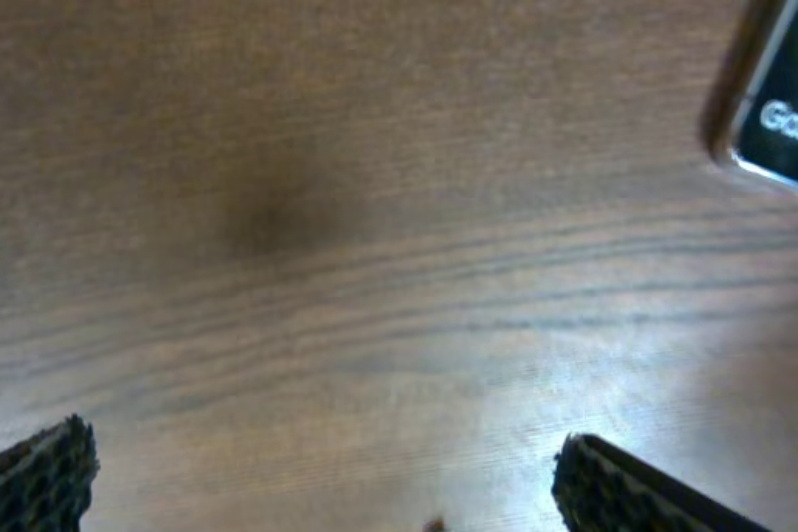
If I wanted my jaws lined up with the phone at (770, 141), how far would I slide sideways? (in centimetres) -> Laterally, the phone at (770, 141) lies away from the gripper tips by 12.3cm right.
how much further forward from the gripper tips to the phone at (770, 141)
(in centimetres) -> Only counting the approach direction, the phone at (770, 141) is forward of the fingertip plane by 7.3cm.
In the image seen by the wrist camera, must the arm shift upward or downward to aim at the phone at (770, 141)? -> To point straight at the phone at (770, 141), the robot's hand shifts in its camera picture up.
